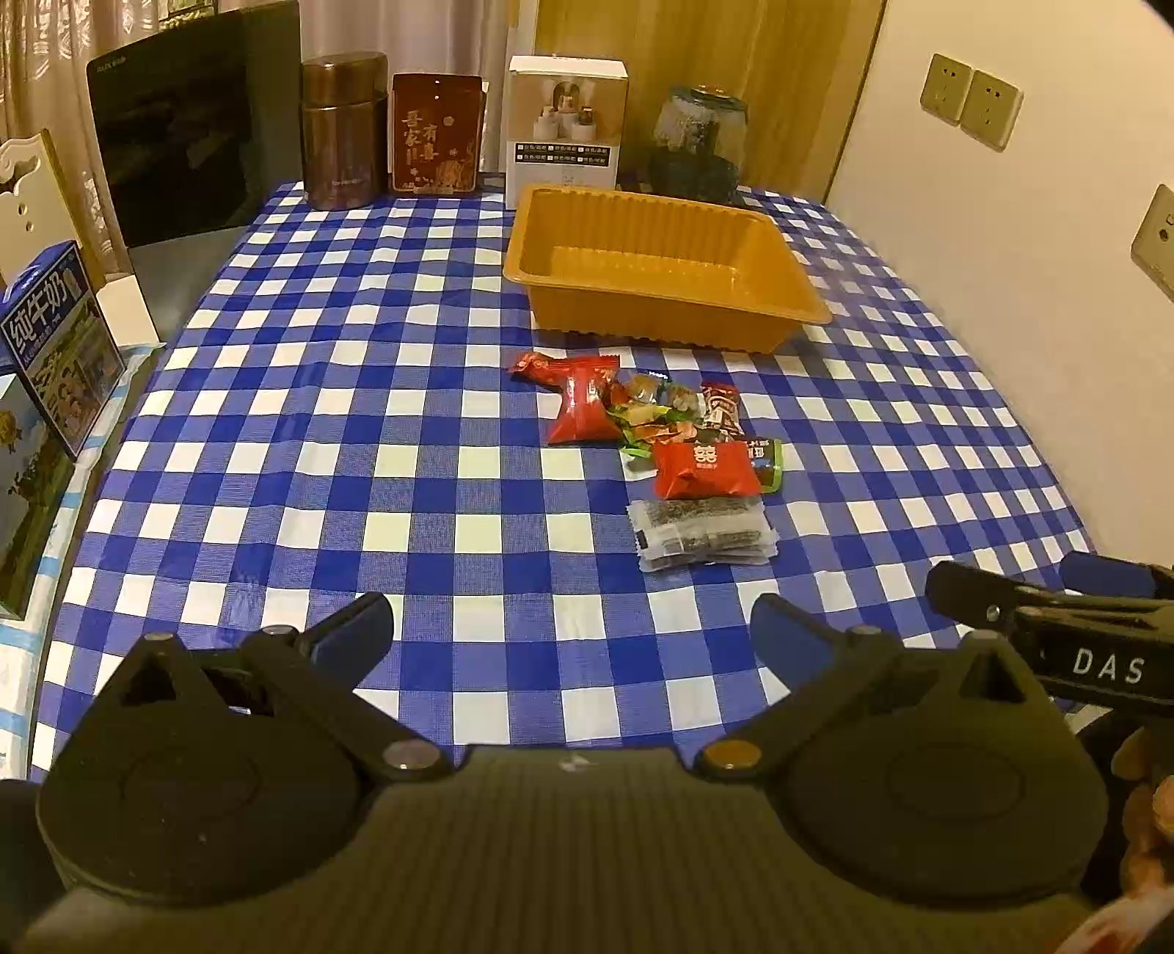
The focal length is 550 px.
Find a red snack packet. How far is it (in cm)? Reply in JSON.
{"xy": [690, 472], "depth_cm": 33.4}
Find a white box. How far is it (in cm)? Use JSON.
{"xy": [552, 147], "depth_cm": 56.5}
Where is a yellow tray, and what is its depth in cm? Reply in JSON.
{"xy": [601, 260], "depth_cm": 55.7}
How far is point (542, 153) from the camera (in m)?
0.571
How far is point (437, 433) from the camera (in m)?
0.374
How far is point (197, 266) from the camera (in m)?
0.771
